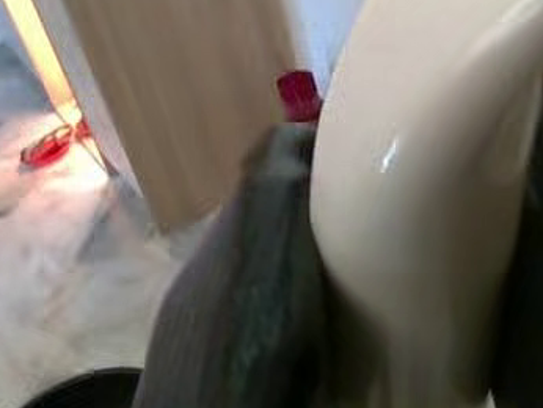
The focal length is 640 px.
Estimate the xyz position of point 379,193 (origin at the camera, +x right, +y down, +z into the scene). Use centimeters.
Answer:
(1.0, -0.1, 5.7)

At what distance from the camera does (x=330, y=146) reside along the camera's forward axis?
6.3 centimetres

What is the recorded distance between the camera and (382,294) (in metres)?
0.062

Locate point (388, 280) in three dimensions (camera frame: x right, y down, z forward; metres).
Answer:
(0.011, 0.007, 0.061)

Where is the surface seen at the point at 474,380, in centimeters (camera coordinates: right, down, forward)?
(2.3, 1.9, 7.2)

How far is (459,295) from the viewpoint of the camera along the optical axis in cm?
6.2

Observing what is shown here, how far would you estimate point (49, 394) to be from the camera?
80.2 cm

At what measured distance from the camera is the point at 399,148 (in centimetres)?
5.5

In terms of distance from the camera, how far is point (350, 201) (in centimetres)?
6.0

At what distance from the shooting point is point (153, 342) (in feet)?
0.205

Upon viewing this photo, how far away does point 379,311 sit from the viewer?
2.51 inches

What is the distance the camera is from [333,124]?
63 mm
